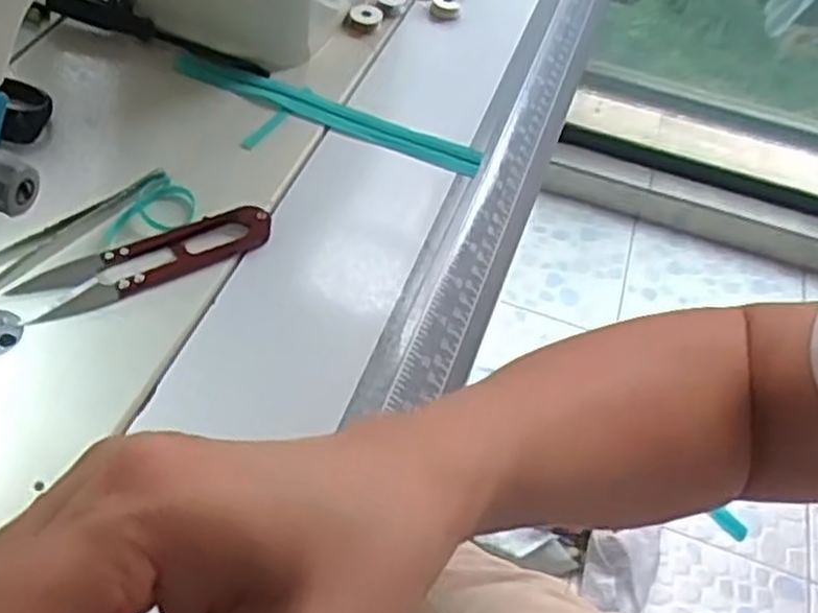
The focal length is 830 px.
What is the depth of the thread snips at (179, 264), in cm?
37.8
